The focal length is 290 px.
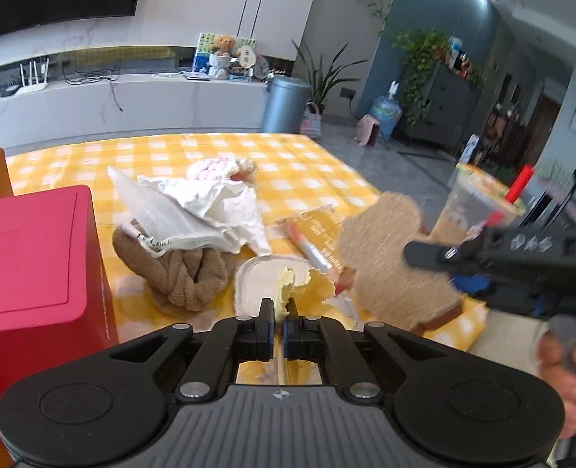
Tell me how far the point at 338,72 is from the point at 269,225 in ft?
7.40

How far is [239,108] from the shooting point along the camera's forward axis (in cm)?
168.0

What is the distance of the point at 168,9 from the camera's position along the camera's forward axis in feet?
4.04

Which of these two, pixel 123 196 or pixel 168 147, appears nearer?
pixel 123 196

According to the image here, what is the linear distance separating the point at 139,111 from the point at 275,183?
134.3cm

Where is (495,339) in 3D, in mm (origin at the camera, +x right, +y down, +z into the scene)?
(348, 173, 369)

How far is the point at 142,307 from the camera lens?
0.780 feet

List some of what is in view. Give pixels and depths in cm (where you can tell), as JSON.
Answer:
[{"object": "red box", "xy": [28, 256]}, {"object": "yellow checked cloth", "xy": [299, 159], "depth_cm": 57.5}, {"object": "white cloth bag", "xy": [194, 214], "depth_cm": 26.2}, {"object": "clear plastic tray", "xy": [252, 284]}, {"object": "brown braided plush", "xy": [187, 276], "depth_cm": 22.3}, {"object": "wavy-edged sponge", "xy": [380, 256], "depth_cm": 20.9}]

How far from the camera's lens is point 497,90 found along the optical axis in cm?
324.0

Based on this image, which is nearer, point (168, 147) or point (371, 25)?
point (168, 147)

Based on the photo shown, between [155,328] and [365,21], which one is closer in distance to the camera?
[155,328]

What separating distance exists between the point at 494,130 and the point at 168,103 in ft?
16.53

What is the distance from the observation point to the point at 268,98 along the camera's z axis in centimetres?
166.5

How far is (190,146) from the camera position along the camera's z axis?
50.6 cm

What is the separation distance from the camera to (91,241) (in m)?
0.15

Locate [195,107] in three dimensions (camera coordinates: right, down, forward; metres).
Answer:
(-0.540, -0.743, 1.532)

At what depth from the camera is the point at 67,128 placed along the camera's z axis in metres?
1.18

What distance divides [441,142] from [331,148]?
1.91 meters
